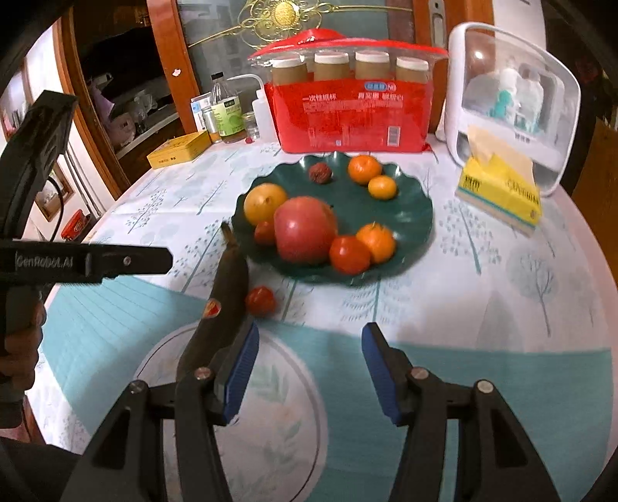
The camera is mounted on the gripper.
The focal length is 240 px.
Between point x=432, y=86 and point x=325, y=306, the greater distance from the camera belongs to point x=432, y=86.
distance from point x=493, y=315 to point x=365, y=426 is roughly 158 mm
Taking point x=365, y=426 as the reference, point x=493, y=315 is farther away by 34 mm.
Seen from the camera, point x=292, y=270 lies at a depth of 214 mm.
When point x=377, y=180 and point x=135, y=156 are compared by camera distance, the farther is point x=135, y=156.
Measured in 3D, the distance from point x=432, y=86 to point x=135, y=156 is 1502 mm.
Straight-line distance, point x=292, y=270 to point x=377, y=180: 163 mm.
